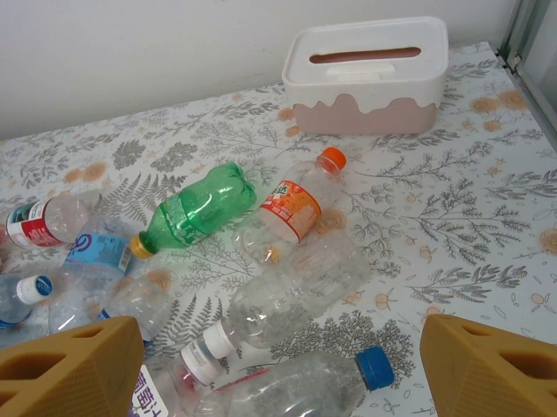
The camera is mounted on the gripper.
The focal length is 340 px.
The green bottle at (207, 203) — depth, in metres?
Around 0.382 metres.
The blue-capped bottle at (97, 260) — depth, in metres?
Around 0.383 metres.
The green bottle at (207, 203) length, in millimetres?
I'd say 159 millimetres.
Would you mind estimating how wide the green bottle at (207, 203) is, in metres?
Maybe 0.057 metres.
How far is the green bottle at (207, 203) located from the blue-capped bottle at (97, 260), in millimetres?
The distance is about 139 millimetres.
